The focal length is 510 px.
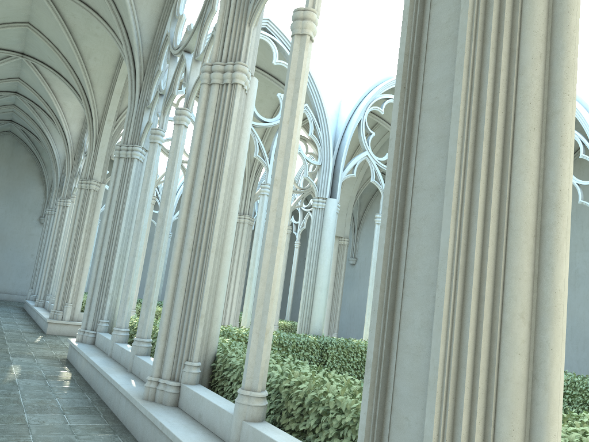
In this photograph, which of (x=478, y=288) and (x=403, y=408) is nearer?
(x=478, y=288)

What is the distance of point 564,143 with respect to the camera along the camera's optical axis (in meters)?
2.14

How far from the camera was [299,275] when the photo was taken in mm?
27822

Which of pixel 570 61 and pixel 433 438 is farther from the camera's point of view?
pixel 570 61

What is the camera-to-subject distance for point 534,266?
2102 millimetres

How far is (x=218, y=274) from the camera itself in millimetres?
5589

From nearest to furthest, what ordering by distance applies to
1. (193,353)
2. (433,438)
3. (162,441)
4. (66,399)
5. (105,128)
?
(433,438)
(162,441)
(193,353)
(66,399)
(105,128)

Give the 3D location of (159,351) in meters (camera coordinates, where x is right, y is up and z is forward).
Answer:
(-1.40, -1.35, 5.29)

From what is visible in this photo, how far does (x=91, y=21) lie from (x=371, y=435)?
12733mm

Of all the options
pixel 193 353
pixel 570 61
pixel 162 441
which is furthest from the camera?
pixel 193 353

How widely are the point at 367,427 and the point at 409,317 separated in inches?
21.3

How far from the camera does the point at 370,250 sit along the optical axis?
75.8 feet

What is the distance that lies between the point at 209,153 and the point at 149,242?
74.3ft

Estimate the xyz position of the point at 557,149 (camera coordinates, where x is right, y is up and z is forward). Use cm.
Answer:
(110, 30, 214)

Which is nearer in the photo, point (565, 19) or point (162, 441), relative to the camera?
point (565, 19)

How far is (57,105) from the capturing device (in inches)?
662

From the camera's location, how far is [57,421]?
5284 millimetres

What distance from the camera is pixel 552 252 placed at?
81.4 inches

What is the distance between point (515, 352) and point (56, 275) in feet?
53.2

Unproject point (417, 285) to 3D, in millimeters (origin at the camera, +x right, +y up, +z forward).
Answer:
(571, -298, 2373)

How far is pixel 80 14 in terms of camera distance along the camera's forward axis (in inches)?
480

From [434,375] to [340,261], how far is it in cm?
1563

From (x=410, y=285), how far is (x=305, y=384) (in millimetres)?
2033
